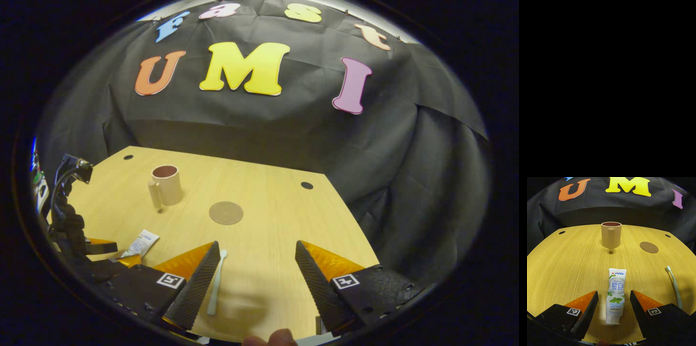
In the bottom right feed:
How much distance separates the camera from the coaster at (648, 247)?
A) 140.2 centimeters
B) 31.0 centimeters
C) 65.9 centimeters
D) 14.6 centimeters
B)
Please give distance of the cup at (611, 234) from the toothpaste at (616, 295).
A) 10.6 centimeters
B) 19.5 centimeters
B)
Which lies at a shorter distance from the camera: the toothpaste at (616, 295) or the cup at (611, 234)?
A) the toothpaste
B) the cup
A)
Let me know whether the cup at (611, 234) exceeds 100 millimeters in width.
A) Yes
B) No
B)
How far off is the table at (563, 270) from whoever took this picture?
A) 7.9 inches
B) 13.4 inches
A)
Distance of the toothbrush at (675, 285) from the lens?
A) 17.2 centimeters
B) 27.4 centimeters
A)
